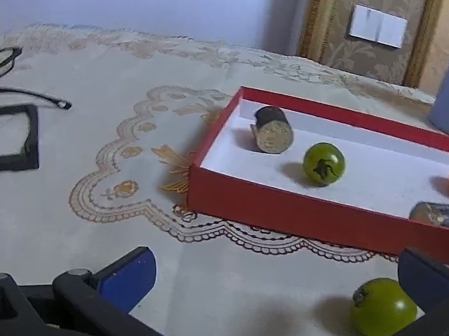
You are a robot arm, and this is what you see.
Input: If someone said the green tomato near (325, 163) is nearer the camera than the green fruit near (382, 308), would they be wrong or right?
Output: Wrong.
Input: Viewed in portrait after an anticlockwise quarter-turn, does the green tomato near (325, 163) lie toward the bottom or top?
Output: Top.
Input: Suppose a person claims the green tomato near (325, 163) is farther from the lens than the green fruit near (382, 308). Is that person right or wrong?
Output: Right.
